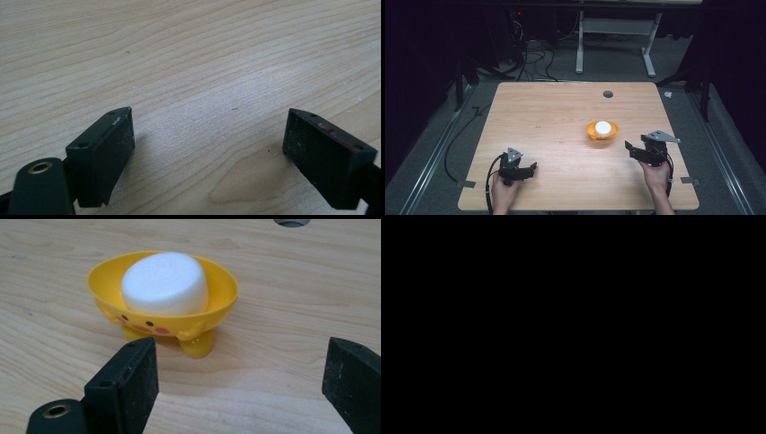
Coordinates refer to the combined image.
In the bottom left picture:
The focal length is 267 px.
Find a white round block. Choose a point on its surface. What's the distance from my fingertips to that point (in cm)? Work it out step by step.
Where the fingertips would meet: pixel (239, 360), depth: about 11.2 cm
White round block: pixel (166, 282), depth: about 19.2 cm
Ahead = object depth - fingertip depth = 19.2 - 11.2 = 8.0 cm
Right of the fingertips: about -4.7 cm
Down from the fingertips: about -5.2 cm
Distance = sqrt(ahead^2 + right^2 + down^2) = sqrt(8.0^2 + (-4.7)^2 + (-5.2)^2) = 10.6 cm
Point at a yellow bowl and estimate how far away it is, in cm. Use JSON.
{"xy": [220, 289], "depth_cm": 21.4}
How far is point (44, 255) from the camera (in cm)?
34.9
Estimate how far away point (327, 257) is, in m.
0.304
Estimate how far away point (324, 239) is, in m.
0.328
